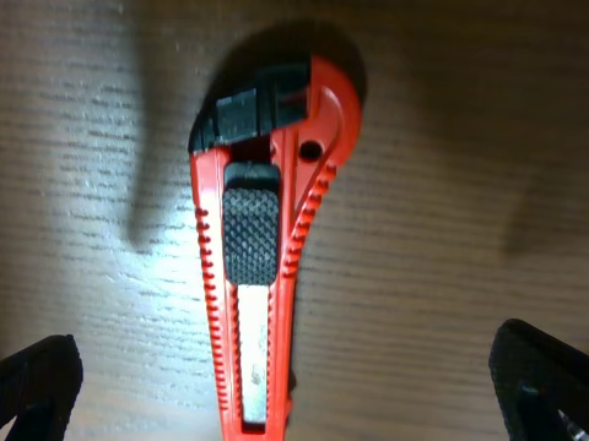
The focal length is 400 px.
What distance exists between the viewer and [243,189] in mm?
91

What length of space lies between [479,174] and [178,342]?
0.107m

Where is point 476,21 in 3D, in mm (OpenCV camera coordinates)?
(38, -42, 85)

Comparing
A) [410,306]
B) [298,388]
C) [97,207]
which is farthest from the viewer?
[298,388]

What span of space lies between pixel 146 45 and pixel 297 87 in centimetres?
3.5

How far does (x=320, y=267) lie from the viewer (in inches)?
4.68

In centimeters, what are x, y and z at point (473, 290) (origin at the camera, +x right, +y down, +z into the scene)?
(5.4, 2.2, 12.5)

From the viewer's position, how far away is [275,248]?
0.326 ft

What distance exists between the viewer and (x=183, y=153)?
0.326 ft

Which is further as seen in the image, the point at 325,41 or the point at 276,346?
the point at 276,346

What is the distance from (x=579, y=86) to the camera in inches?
3.66

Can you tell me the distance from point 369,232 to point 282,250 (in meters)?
0.026

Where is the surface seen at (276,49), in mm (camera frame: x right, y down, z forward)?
(-4, -38, 87)

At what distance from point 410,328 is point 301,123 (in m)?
0.082

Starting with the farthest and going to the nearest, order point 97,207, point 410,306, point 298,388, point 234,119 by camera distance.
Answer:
point 298,388 → point 410,306 → point 97,207 → point 234,119

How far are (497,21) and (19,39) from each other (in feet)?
0.340

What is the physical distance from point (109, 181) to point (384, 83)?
0.074m

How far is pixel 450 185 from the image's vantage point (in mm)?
106

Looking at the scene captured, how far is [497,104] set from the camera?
3.73 inches

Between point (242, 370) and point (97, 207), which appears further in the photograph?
point (242, 370)

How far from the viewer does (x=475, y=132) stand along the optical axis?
98 mm

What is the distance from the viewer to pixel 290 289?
0.112 m

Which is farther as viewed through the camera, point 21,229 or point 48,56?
point 21,229
